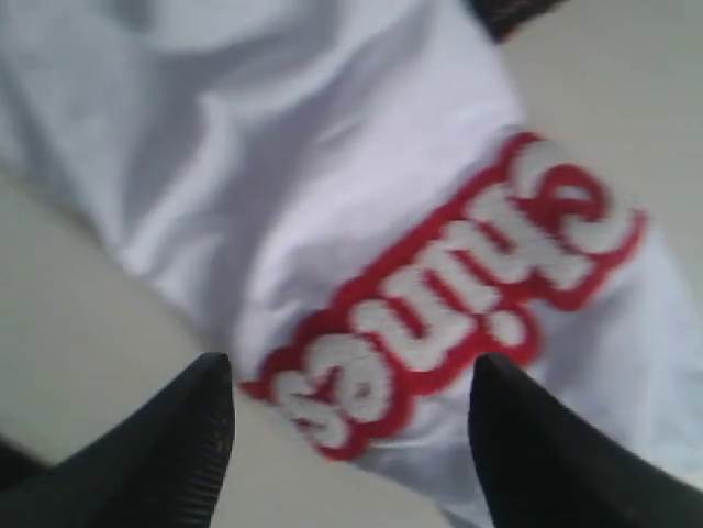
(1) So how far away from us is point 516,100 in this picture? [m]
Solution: I'd estimate 0.330 metres.
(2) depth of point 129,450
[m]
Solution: Looks like 0.078 metres.
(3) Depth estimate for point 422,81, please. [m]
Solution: The depth is 0.317 metres.
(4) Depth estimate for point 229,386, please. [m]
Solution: That's 0.116 metres.
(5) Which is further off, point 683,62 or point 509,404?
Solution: It's point 683,62.
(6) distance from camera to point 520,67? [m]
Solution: It's about 0.329 metres away.
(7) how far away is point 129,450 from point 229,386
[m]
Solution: That's roughly 0.038 metres.
